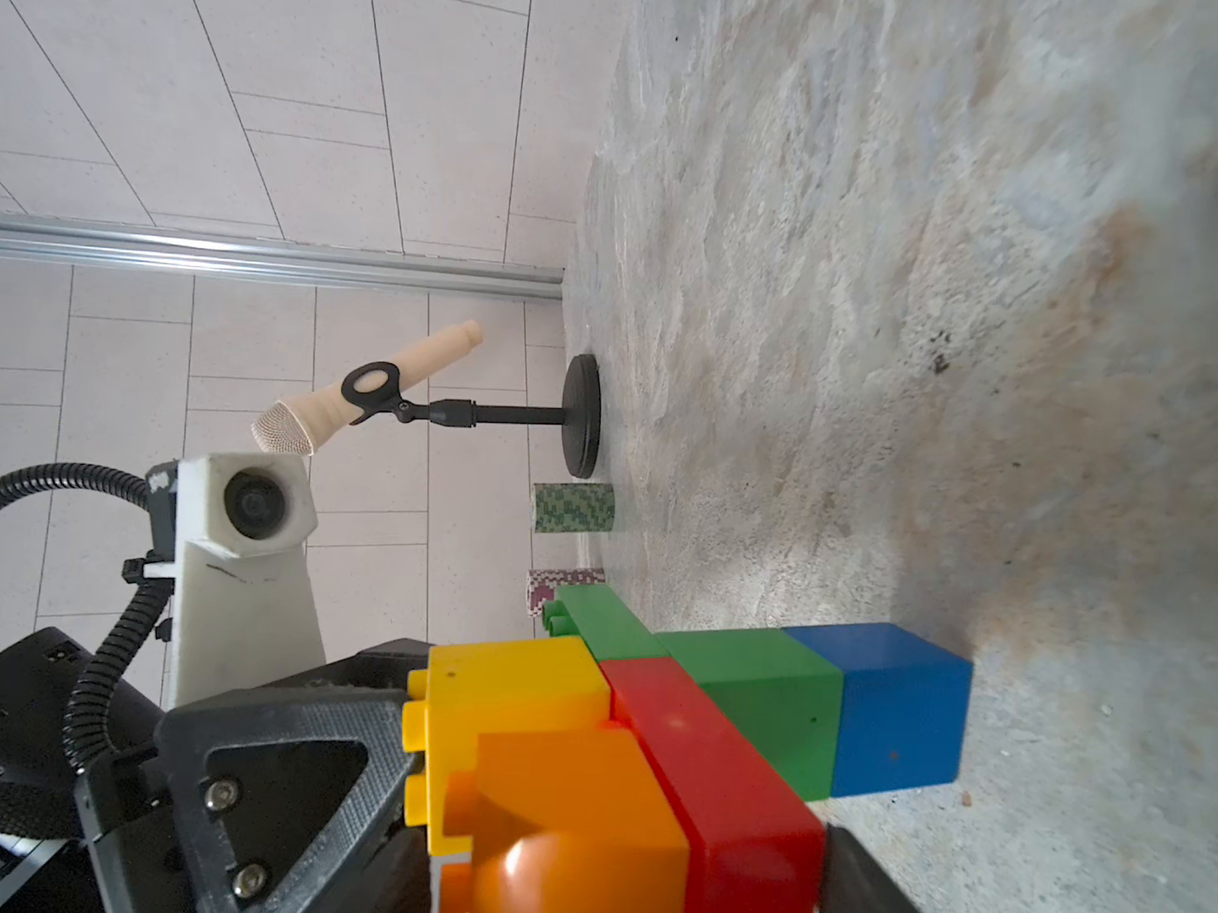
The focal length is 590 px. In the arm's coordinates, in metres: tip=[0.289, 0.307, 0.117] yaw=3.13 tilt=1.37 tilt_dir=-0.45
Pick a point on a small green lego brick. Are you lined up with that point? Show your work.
Small green lego brick: at (777, 691)
Where the gripper would land, going straight down: (1139, 789)
Offset right in the picture ≈ -0.038 m
Offset up in the picture ≈ 0.011 m
Picture right, in the arm's axes = (cos(yaw), sin(yaw)) = (cos(3.13), sin(3.13)) = (-1.000, 0.012)
Picture up, in the arm's axes = (-sin(yaw), cos(yaw)) = (-0.012, -1.000)
Move = offset right * picture right + offset up * picture up = -0.038 * (-1.000, 0.012) + 0.011 * (-0.012, -1.000) = (0.038, -0.011) m
New position = tip + move = (0.289, 0.307) + (0.038, -0.011) = (0.327, 0.296) m
Distance to move = sqrt(0.038^2 + (-0.011)^2) = 0.040 m
Lined up (within 0.02 m)? 0.040 >= 0.02, so no
